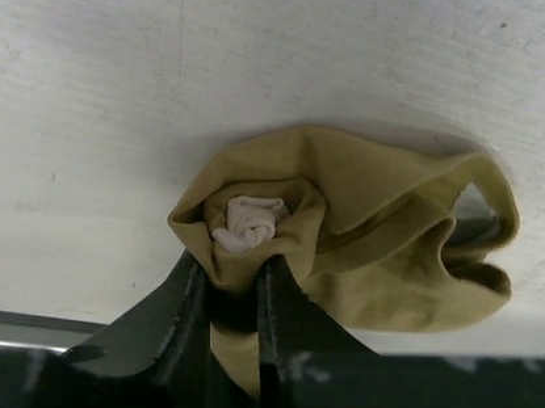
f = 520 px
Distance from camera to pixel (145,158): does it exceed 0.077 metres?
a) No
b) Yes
b
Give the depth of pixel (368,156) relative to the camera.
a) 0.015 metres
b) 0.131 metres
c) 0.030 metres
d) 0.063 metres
b
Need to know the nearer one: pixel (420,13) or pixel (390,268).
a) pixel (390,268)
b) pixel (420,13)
b
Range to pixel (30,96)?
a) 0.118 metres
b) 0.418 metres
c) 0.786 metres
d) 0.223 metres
a
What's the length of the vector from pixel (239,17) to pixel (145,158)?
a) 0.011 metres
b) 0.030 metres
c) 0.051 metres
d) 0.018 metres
c
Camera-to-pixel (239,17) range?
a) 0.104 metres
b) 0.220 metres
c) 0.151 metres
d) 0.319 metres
a
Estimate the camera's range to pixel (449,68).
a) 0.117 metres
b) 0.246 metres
a
